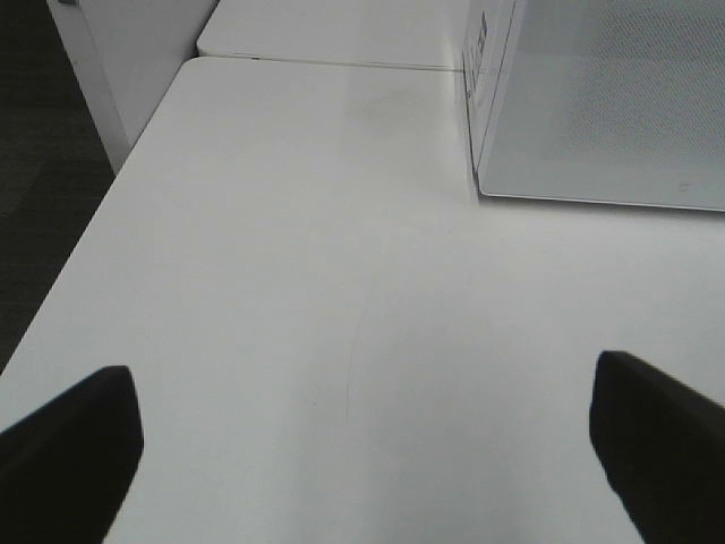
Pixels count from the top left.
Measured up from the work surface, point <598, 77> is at 138 millimetres.
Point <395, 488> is 0 millimetres above the work surface.
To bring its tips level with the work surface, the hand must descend 251 millimetres.
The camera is 362 millimetres above the work surface.
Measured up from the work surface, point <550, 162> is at 55 millimetres.
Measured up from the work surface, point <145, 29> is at 81 millimetres.
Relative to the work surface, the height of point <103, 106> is 52 millimetres.
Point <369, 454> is 0 millimetres above the work surface.
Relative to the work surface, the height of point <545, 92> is 124 millimetres.
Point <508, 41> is 160 millimetres above the work surface.
